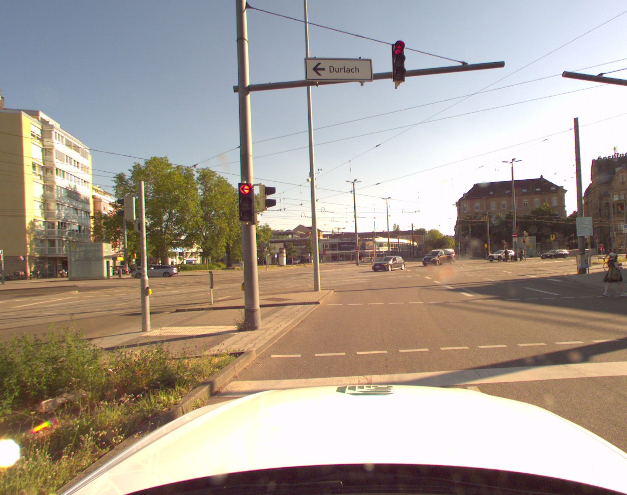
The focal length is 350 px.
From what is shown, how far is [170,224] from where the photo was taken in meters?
62.5

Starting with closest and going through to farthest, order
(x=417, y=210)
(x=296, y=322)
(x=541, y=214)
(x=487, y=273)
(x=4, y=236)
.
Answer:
(x=296, y=322) → (x=487, y=273) → (x=417, y=210) → (x=4, y=236) → (x=541, y=214)

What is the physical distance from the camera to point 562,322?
7.01m

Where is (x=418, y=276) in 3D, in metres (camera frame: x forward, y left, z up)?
(22.87, -7.37, -2.00)

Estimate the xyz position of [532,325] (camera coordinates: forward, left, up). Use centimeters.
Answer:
(686, -476, -167)

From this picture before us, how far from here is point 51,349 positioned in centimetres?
460

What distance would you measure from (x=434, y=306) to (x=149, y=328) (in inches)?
303

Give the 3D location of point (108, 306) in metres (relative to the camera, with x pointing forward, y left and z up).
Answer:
(14.27, 7.58, -2.24)

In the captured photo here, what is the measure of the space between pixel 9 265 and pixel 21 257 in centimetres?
164

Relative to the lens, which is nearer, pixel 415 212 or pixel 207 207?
pixel 415 212

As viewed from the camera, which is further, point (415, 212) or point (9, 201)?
point (9, 201)

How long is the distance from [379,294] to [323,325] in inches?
263

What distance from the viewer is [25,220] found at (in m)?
53.3

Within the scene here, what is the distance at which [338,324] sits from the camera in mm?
7963

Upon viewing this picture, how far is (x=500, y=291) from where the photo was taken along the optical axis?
44.4 feet

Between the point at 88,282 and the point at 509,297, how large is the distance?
37.0m

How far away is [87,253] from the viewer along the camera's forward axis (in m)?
43.5

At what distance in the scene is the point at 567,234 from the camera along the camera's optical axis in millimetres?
70070

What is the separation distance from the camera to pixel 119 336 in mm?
8259

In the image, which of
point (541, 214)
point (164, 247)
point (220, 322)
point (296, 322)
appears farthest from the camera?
point (541, 214)

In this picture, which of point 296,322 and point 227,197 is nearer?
point 296,322

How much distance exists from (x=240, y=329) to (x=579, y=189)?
24131 mm

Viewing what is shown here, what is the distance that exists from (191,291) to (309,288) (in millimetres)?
6619
